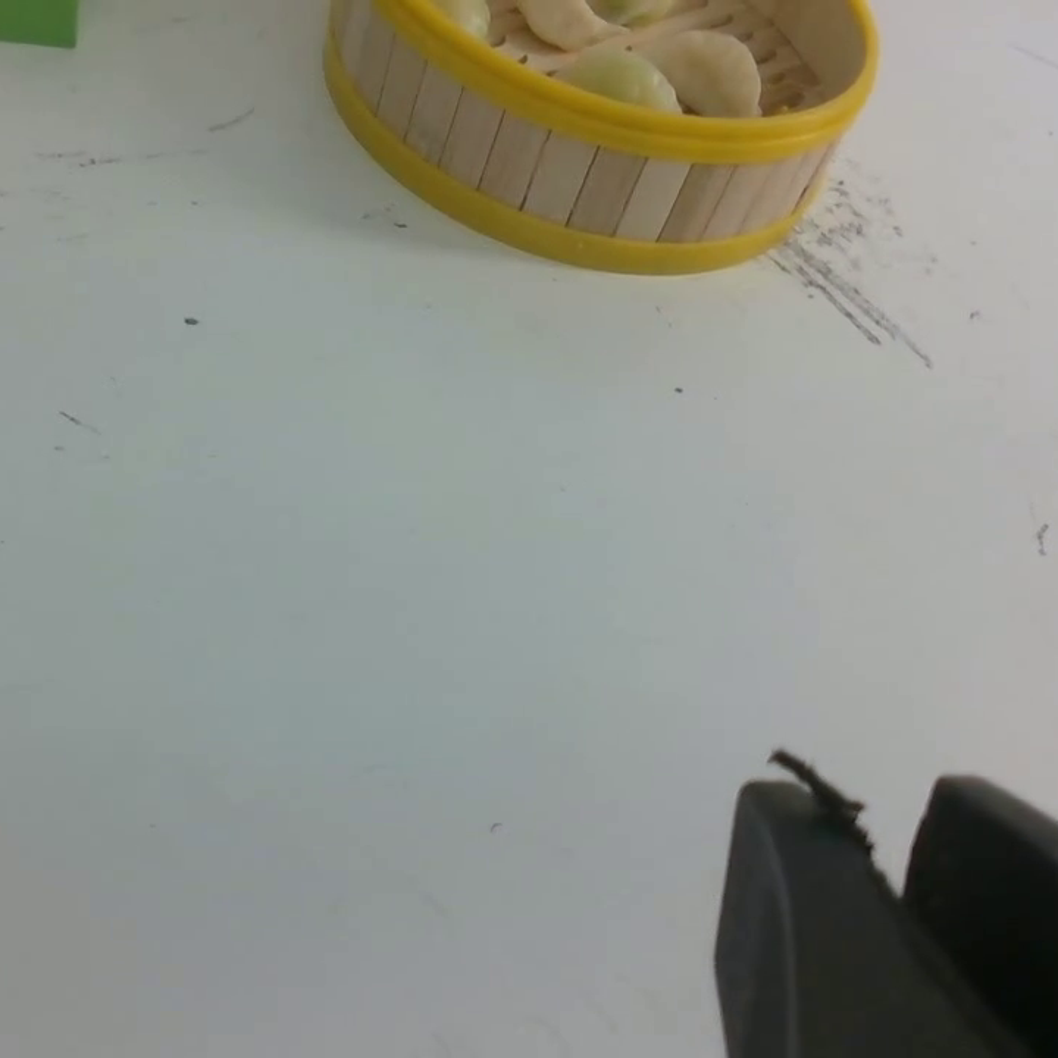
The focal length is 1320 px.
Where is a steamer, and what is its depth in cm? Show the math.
Position in the image: (584, 160)
Opposite edges: (353, 137), (842, 137)
Size in pixels = 842 − 353 = 489 px
True size ≈ 19.1 cm
Distance from the camera = focal length × true size / size in pixels = 1320 × 19.1 / 489 = 51.6 cm
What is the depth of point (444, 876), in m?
0.339
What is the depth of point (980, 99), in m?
0.687
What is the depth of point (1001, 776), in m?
0.401
